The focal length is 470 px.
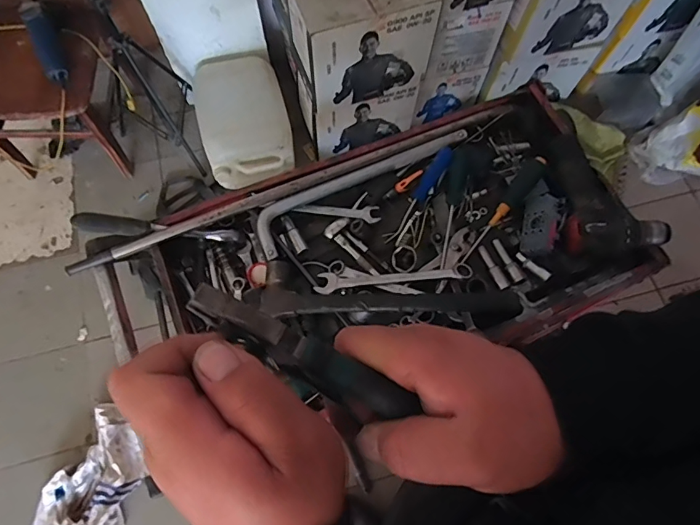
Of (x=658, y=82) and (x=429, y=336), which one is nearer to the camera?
(x=429, y=336)

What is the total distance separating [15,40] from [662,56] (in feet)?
6.80

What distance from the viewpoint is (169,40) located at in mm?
1479

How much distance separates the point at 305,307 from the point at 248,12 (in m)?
1.17

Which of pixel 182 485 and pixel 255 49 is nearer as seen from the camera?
pixel 182 485

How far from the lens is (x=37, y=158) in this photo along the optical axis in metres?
1.67

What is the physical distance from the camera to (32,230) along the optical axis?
1572 millimetres

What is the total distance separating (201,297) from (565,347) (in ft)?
0.74

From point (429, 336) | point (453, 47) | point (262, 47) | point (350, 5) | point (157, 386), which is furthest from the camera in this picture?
point (262, 47)

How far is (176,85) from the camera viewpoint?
1.67 metres

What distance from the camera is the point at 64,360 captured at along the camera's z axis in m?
1.43

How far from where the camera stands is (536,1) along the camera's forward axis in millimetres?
1288

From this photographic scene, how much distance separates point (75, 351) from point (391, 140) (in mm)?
1218

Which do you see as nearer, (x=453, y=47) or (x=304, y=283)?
(x=304, y=283)

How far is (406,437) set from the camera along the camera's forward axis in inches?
9.09

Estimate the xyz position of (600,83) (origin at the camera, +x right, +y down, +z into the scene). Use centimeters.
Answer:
(89.2, -63.8, 168.9)

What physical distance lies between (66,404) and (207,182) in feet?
2.68

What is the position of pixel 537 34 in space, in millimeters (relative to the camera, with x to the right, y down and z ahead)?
(554, -675, 1405)

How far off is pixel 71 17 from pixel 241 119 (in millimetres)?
557

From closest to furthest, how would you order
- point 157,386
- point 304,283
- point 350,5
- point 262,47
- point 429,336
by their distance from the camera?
1. point 157,386
2. point 429,336
3. point 304,283
4. point 350,5
5. point 262,47

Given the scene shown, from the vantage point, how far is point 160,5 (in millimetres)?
1362

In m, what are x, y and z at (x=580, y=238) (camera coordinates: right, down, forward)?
(0.339, -0.035, 0.696)

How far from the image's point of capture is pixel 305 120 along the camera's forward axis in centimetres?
164.5
